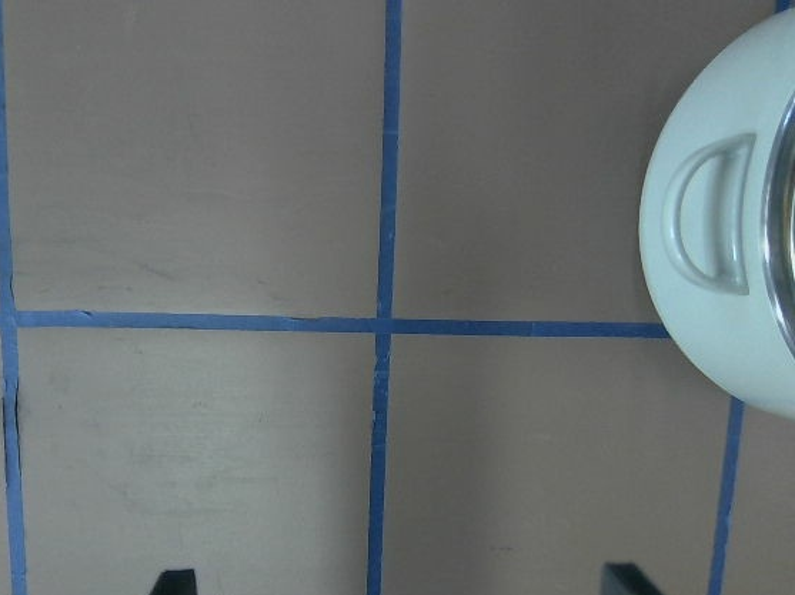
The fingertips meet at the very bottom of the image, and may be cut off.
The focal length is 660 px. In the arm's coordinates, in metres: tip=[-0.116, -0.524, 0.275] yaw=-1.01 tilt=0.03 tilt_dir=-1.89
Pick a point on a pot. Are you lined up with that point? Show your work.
Pot: pixel (717, 243)
Where the gripper would land: (352, 378)
Error right in the image ≈ 0.176 m
Error up in the image ≈ 0.082 m
Image right, in the arm's axes = (cos(yaw), sin(yaw)) = (cos(-1.01), sin(-1.01)) = (0.532, -0.847)
Image up, in the arm's axes = (-sin(yaw), cos(yaw)) = (0.847, 0.532)
Move = error right · image right + error up · image up = 0.176 · (0.532, -0.847) + 0.082 · (0.847, 0.532) = (0.163, -0.105) m
Target = tip + move = (-0.116, -0.524) + (0.163, -0.105) = (0.047, -0.629) m
Length of the move = √(0.163² + (-0.105)²) = 0.194 m
Lined up (within 0.02 m)? 0.194 ≥ 0.02, so no
